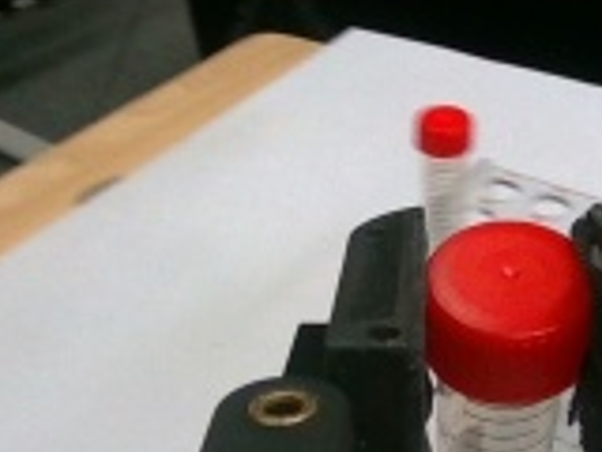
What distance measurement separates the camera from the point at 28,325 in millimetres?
421

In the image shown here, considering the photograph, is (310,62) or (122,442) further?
(310,62)

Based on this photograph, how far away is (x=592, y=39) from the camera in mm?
1086

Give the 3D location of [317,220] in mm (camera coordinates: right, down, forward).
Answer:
(11, -3, 467)

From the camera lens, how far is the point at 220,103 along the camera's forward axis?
0.63 metres

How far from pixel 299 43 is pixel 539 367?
2.112 feet

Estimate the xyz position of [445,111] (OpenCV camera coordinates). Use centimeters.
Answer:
(5.3, -4.2, 29.4)

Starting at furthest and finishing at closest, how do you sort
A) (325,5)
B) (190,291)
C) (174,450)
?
1. (325,5)
2. (190,291)
3. (174,450)

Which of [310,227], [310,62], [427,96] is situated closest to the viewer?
[310,227]

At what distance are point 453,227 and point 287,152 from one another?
0.23 m

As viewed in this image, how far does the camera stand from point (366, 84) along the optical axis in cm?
59.0

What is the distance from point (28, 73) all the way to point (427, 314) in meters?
2.18

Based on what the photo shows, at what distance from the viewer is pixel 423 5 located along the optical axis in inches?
52.26

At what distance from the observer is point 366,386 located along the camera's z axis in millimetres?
74

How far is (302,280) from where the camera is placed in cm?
42.6

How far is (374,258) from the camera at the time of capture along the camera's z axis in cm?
8.9

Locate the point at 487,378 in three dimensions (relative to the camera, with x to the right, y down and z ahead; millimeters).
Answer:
(20, 16, 84)

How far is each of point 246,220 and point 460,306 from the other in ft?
1.29

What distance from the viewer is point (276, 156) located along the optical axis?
52.5cm

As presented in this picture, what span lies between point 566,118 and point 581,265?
0.47 metres

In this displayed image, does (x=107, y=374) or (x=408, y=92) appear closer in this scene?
(x=107, y=374)

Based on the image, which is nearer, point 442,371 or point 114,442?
point 442,371

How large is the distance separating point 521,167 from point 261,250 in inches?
6.56
